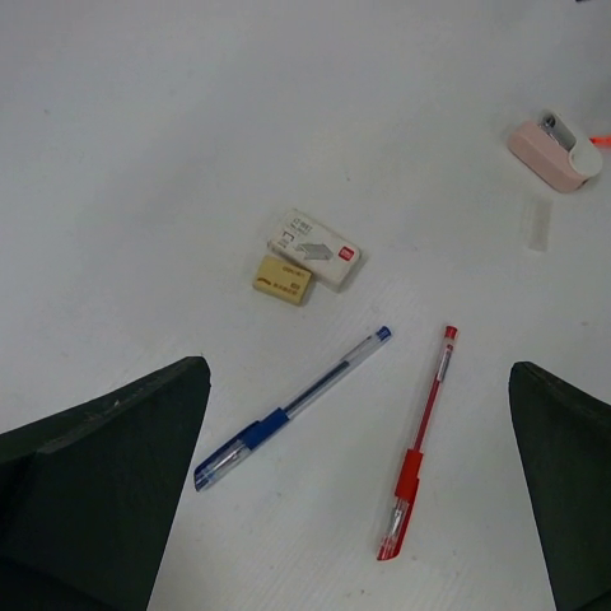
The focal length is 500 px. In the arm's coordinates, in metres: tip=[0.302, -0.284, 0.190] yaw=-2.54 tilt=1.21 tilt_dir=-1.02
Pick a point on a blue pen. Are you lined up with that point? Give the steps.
Blue pen: at (228, 457)
Spot straight below the gripper: (328, 426)
Error right in the picture ≈ -0.057 m
Error up in the picture ≈ -0.020 m
Picture right, in the arm's axes = (cos(yaw), sin(yaw)) = (cos(-2.54), sin(-2.54)) = (-0.824, -0.566)
Picture up, in the arm's axes = (-sin(yaw), cos(yaw)) = (0.566, -0.824)
Move = error right * picture right + error up * picture up = -0.057 * (-0.824, -0.566) + (-0.020) * (0.566, -0.824) = (0.036, 0.049) m
New position = tip + move = (0.302, -0.284) + (0.036, 0.049) = (0.338, -0.235) m
Distance to move = sqrt(0.036^2 + 0.049^2) = 0.061 m
Lined up (within 0.02 m)? 0.061 >= 0.02, so no
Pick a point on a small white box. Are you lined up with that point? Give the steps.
Small white box: at (307, 242)
Spot straight below the gripper: (328, 426)
Error right in the picture ≈ -0.018 m
Error up in the picture ≈ 0.113 m
Picture right, in the arm's axes = (cos(yaw), sin(yaw)) = (cos(-2.54), sin(-2.54)) = (-0.824, -0.566)
Picture up, in the arm's axes = (-sin(yaw), cos(yaw)) = (0.566, -0.824)
Move = error right * picture right + error up * picture up = -0.018 * (-0.824, -0.566) + 0.113 * (0.566, -0.824) = (0.079, -0.083) m
New position = tip + move = (0.302, -0.284) + (0.079, -0.083) = (0.381, -0.367) m
Distance to move = sqrt(0.079^2 + (-0.083)^2) = 0.115 m
Lined up (within 0.02 m)? 0.115 >= 0.02, so no
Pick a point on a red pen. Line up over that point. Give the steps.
Red pen: at (409, 476)
Spot straight below the gripper: (328, 426)
Error right in the picture ≈ 0.050 m
Error up in the picture ≈ -0.030 m
Picture right, in the arm's axes = (cos(yaw), sin(yaw)) = (cos(-2.54), sin(-2.54)) = (-0.824, -0.566)
Picture up, in the arm's axes = (-sin(yaw), cos(yaw)) = (0.566, -0.824)
Move = error right * picture right + error up * picture up = 0.050 * (-0.824, -0.566) + (-0.030) * (0.566, -0.824) = (-0.058, -0.004) m
New position = tip + move = (0.302, -0.284) + (-0.058, -0.004) = (0.244, -0.288) m
Distance to move = sqrt((-0.058)^2 + (-0.004)^2) = 0.058 m
Lined up before moving (within 0.02 m)? 0.058 >= 0.02, so no
